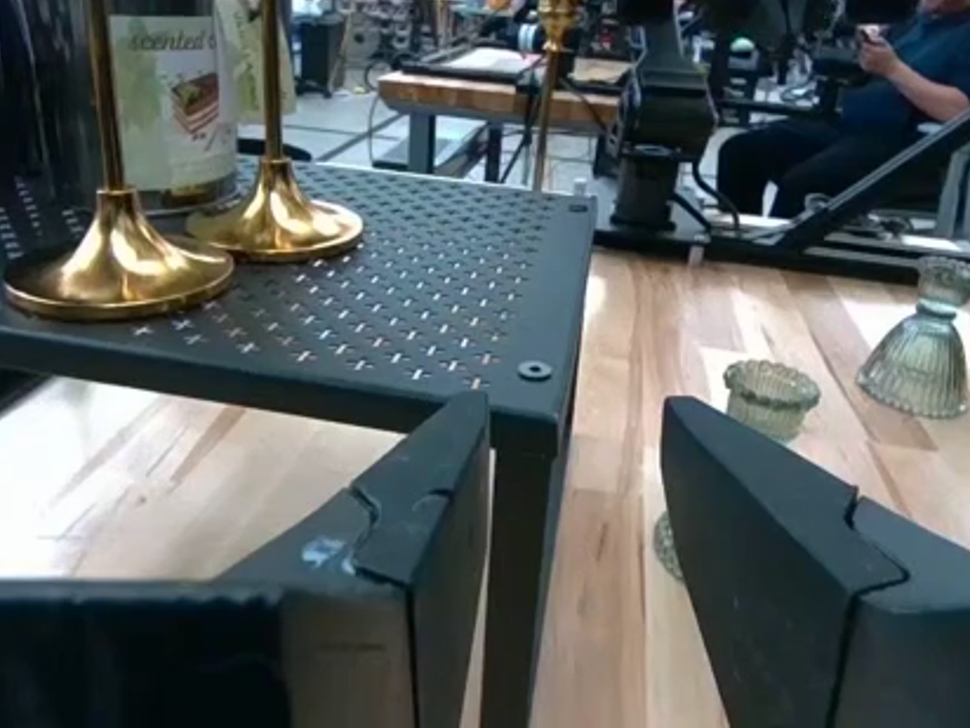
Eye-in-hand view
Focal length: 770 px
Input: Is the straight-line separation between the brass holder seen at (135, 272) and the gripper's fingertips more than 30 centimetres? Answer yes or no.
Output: No.
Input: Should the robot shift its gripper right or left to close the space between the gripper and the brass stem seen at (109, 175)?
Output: Left.
